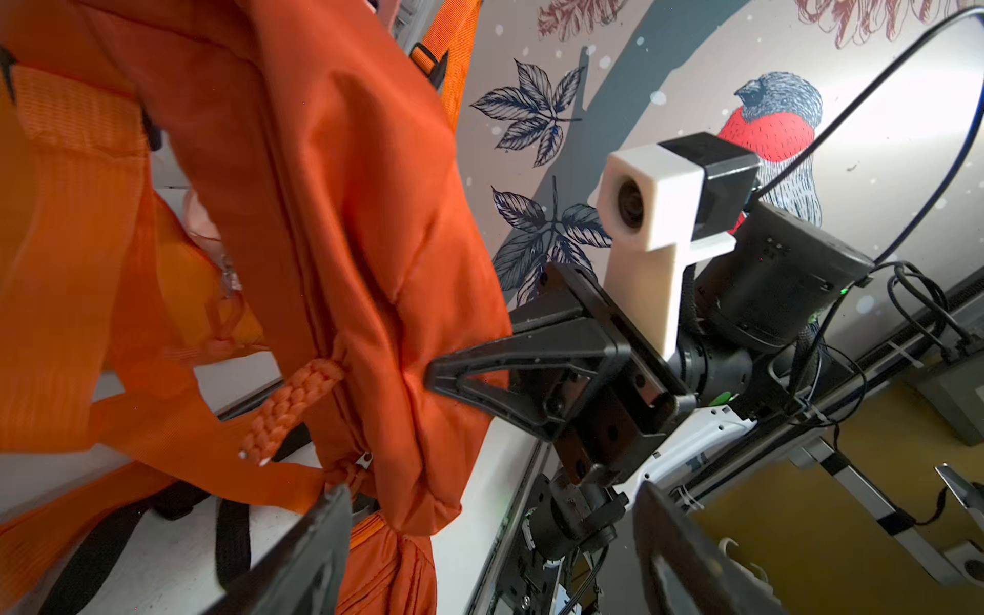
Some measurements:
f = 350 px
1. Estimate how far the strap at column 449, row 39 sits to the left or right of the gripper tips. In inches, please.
left 1.7 in
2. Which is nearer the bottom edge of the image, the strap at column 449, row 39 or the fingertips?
the fingertips
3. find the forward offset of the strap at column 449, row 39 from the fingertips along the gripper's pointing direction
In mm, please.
394 mm
